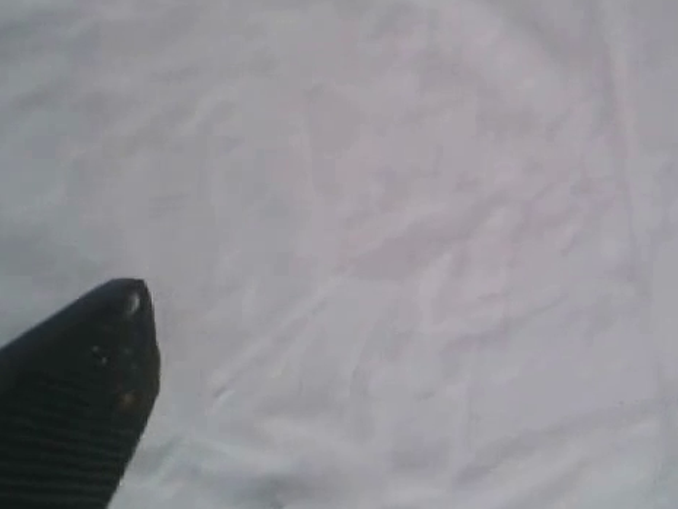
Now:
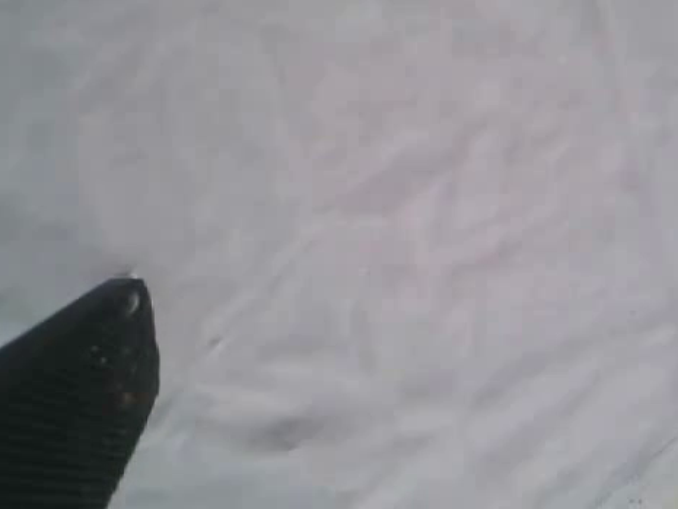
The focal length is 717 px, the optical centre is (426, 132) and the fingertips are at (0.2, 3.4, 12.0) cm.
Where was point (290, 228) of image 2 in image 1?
[306, 286]
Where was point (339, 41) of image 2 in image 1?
[371, 110]
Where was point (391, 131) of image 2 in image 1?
[411, 200]
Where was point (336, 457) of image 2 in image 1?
out of view
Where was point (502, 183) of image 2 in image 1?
[511, 260]
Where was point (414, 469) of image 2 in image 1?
out of view
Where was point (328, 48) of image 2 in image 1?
[361, 116]
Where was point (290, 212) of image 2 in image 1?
[307, 270]
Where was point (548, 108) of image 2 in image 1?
[560, 192]
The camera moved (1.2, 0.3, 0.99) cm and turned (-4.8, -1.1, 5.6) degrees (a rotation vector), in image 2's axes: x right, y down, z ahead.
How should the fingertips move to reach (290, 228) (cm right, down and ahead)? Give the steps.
Same point in image 1: (306, 286)
Lens distortion: small
Corrected for the turn = (306, 286) rotated by (4.8, 1.1, -5.6) degrees = (334, 234)
Shift in x = 334 − 290 = 44 px
Pixels from centre = 334 − 426 = -92 px
Depth = (focal length × move right − pixels from centre × move ahead) ÷ shift = (717 × 1.2 − (-92) × 0.99) ÷ 44 = (860.4 − (-91.08)) ÷ 44 = 951.48 ÷ 44 = 21.6 cm
Right of the camera = (x − centre x) × depth ÷ focal length = (290 − 426) × 21.6 ÷ 717 = -4.1 cm
Down from the camera = (y − centre y) × depth ÷ focal length = (228 − 132) × 21.6 ÷ 717 = 2.9 cm
Offset = (right, down, depth) − fingertips = (-4.1, 2.9, 21.6) − (0.2, 3.4, 12.0) = (-4.3, -0.5, 9.6) cm
Would the fingertips close on that exact spot? no
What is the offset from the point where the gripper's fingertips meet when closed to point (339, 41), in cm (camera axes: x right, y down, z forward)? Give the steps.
Same point in image 1: (371, 110)
Lens distortion: small
Corrected for the turn = (371, 110) rotated by (4.8, 1.1, -5.6) degrees = (380, 55)
Shift in x = 380 − 339 = 41 px
Pixels from centre = 380 − 426 = -46 px
Depth = (focal length × move right − pixels from centre × move ahead) ÷ shift = (717 × 1.2 − (-46) × 0.99) ÷ 41 = (860.4 − (-45.54)) ÷ 41 = 905.94 ÷ 41 = 22.1 cm
Right of the camera = (x − centre x) × depth ÷ focal length = (339 − 426) × 22.1 ÷ 717 = -2.7 cm
Down from the camera = (y − centre y) × depth ÷ focal length = (41 − 132) × 22.1 ÷ 717 = -2.8 cm
Offset = (right, down, depth) − fingertips = (-2.7, -2.8, 22.1) − (0.2, 3.4, 12.0) = (-2.9, -6.2, 10.1) cm
Would the fingertips close on that exact spot? no
